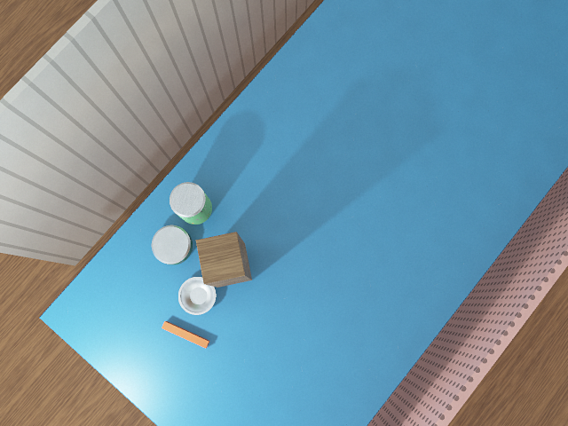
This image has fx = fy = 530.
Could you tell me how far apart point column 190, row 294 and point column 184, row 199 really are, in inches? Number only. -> 8.6
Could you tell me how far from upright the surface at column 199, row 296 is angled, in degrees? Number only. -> 90
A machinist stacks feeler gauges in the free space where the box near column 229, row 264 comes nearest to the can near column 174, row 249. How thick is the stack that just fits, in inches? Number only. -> 1.6
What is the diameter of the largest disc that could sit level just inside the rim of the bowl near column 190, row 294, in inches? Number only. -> 2.8
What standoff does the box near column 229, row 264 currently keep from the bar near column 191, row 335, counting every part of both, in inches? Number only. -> 4.4
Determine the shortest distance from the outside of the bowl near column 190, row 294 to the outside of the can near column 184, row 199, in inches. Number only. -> 4.6
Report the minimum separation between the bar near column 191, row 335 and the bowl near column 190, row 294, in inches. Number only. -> 1.4
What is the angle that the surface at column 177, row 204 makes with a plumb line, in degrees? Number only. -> 89
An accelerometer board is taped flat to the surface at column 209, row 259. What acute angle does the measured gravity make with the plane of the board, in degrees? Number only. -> 90
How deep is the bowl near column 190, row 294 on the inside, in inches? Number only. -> 0.8
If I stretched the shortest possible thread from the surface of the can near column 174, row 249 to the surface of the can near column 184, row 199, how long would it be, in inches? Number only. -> 0.7
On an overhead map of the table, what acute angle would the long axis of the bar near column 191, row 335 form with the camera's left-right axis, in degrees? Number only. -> 24
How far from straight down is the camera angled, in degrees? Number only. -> 10
